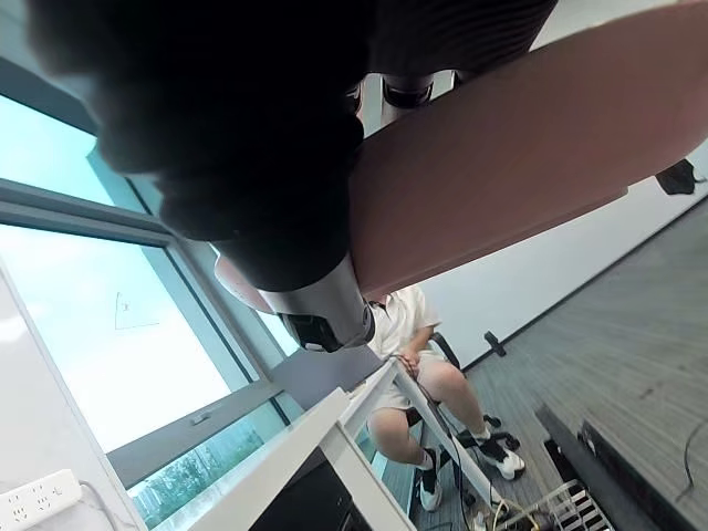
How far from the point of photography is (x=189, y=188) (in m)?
0.06

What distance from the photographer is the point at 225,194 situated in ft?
0.20

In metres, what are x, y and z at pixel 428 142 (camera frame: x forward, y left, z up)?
(0.080, -0.020, 0.033)

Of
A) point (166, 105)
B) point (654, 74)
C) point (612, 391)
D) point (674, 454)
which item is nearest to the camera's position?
point (166, 105)

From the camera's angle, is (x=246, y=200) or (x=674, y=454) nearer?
(x=246, y=200)

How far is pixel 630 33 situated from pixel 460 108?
42mm

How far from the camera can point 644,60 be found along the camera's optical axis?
2.95 inches

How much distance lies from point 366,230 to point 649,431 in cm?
152.6

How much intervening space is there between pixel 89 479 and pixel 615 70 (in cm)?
106.2

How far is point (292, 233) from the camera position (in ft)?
0.23

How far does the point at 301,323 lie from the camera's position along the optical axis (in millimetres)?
94

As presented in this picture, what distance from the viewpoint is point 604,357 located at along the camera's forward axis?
159.1cm

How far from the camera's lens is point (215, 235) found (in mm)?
72

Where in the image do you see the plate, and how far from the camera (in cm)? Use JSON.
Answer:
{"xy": [531, 154], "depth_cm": 8.1}

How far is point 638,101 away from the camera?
7.7 cm

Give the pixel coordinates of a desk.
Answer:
(315, 435)

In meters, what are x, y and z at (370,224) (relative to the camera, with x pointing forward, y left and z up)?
(0.087, -0.006, 0.014)

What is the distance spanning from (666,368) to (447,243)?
174.0cm

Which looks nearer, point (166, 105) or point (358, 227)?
point (166, 105)
